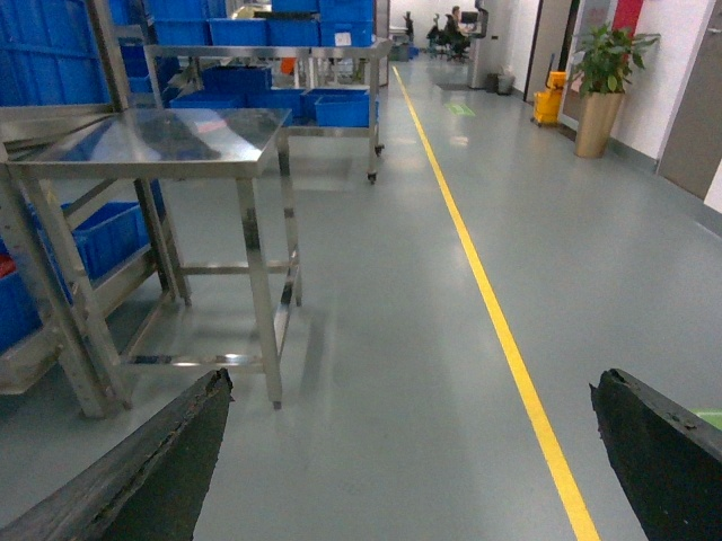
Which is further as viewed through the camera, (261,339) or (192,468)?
(261,339)

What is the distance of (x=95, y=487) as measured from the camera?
0.065 metres

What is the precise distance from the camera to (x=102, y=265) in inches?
61.27

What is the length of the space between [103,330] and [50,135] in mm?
526

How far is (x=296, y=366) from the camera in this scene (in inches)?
62.46

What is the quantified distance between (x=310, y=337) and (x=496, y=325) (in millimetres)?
734

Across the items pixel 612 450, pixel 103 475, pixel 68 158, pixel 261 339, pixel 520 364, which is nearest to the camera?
pixel 103 475

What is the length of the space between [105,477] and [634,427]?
93mm

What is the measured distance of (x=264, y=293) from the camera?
1.185 meters

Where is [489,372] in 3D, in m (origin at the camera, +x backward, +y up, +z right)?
(-1.571, -0.321, 0.410)

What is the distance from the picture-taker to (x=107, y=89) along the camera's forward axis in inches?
59.18

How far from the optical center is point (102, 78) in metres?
1.486

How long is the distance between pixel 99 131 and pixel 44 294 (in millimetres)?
467

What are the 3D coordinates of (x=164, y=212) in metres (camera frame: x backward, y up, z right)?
(-1.672, 0.249, -0.761)

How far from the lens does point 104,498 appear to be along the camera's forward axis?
6.3 centimetres

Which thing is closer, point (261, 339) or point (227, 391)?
point (227, 391)

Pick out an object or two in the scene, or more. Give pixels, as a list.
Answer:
- tan planter [597,122]
- wheeled steel trolley [325,132]

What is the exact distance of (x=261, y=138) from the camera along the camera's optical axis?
117.7cm
